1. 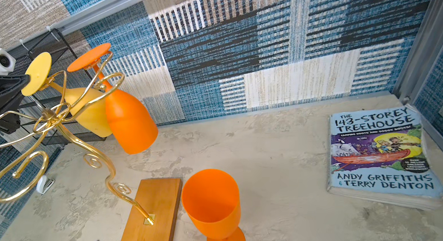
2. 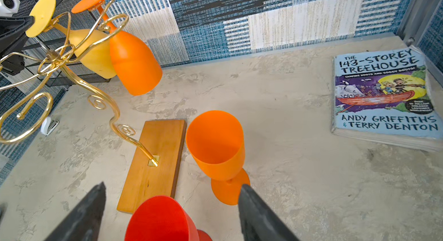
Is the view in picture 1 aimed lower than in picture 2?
No.
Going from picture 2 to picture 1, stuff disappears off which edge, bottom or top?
Bottom.
